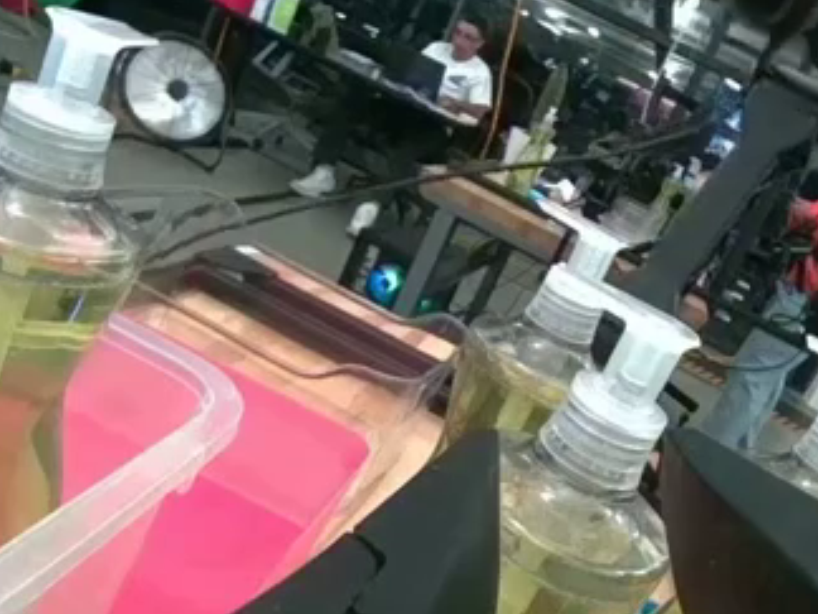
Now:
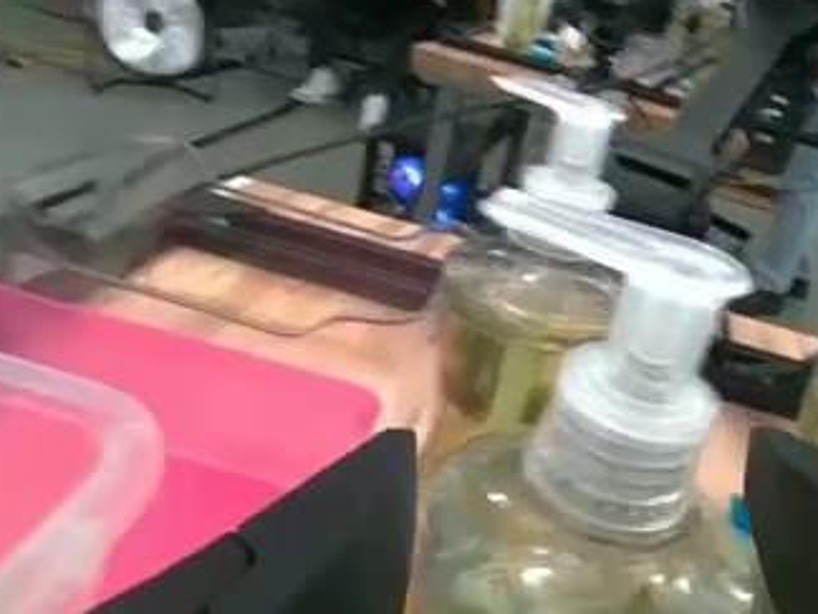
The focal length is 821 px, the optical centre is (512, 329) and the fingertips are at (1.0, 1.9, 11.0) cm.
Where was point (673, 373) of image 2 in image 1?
[644, 392]
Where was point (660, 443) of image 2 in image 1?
[631, 430]
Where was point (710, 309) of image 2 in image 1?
[675, 354]
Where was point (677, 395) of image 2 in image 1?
[644, 406]
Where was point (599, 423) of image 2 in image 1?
[594, 410]
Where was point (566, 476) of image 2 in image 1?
[567, 442]
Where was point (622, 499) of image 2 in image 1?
[601, 463]
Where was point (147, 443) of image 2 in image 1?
[234, 404]
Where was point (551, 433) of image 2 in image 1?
[559, 416]
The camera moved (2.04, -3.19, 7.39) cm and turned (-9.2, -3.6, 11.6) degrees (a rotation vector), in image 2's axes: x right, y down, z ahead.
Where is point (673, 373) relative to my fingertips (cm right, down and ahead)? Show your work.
In image 1: (644, 392)
Lens distortion: small
With the camera's turn undone = (644, 392) rotated by (9.2, 3.6, -11.6) degrees = (695, 227)
Disparity in y = 227 - 373 = -146 px
Pixels from centre = 227 - 329 = -102 px
Depth = (focal length · move down - pixels from centre · move ahead) / disparity = (821 · (-3.19) - (-102) · 7.39) / (-146) = (-2618.99 - (-753.78)) / (-146) = -1865.21 / (-146) = 12.8 cm
Right of the camera = (x - centre x) · depth / focal length = (673 - 512) · 12.8 / 821 = 2.5 cm
Down from the camera = (y - centre y) · depth / focal length = (373 - 329) · 12.8 / 821 = 0.7 cm
From the fingertips = (right, down, depth) - fingertips = (2.5, 0.7, 12.8) - (1.0, 1.9, 11.0) = (1.5, -1.2, 1.8) cm
Between the fingers? no
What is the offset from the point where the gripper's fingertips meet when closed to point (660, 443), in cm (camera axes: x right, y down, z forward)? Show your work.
In image 1: (631, 430)
Lens distortion: small
With the camera's turn undone = (631, 430) rotated by (9.2, 3.6, -11.6) degrees = (688, 268)
Disparity in y = 268 - 443 = -175 px
Pixels from centre = 268 - 329 = -61 px
Depth = (focal length · move down - pixels from centre · move ahead) / disparity = (821 · (-3.19) - (-61) · 7.39) / (-175) = (-2618.99 - (-450.79)) / (-175) = -2168.2 / (-175) = 12.4 cm
Right of the camera = (x - centre x) · depth / focal length = (660 - 512) · 12.4 / 821 = 2.2 cm
Down from the camera = (y - centre y) · depth / focal length = (443 - 329) · 12.4 / 821 = 1.7 cm
From the fingertips = (right, down, depth) - fingertips = (2.2, 1.7, 12.4) - (1.0, 1.9, 11.0) = (1.2, -0.2, 1.4) cm
Between the fingers? maybe
